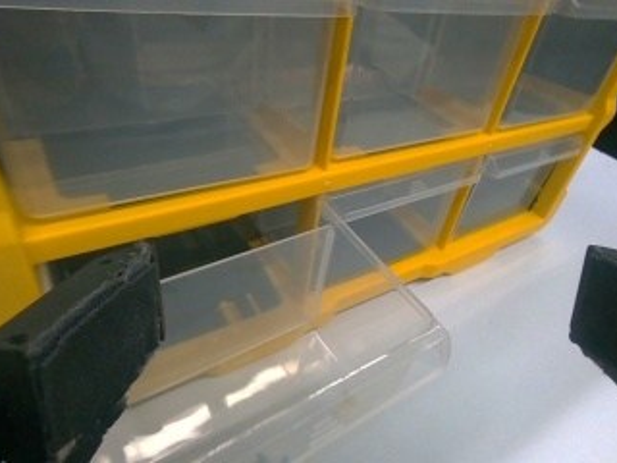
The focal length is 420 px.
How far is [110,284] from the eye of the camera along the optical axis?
0.072 meters

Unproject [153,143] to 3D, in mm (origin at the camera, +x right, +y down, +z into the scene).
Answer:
(-55, -31, 151)

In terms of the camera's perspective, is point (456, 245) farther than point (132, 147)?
Yes

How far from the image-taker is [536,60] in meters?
0.233

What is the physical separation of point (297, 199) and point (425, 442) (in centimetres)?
14.9

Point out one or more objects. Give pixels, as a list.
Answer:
- drawer [307,326]

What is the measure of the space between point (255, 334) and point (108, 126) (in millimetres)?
127

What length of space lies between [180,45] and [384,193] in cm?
12.6

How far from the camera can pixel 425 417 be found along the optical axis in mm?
235

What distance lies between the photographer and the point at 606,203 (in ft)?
1.460

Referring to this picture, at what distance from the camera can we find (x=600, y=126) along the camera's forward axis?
30.4 cm

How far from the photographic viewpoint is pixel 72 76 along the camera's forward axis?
12.6 centimetres

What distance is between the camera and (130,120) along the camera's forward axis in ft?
0.467

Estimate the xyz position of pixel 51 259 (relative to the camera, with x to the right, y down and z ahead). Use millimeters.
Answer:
(-89, 10, 150)

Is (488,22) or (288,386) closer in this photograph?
(488,22)

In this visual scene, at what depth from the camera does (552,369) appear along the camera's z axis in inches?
10.59

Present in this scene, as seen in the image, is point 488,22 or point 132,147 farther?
point 488,22

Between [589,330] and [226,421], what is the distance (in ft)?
0.625
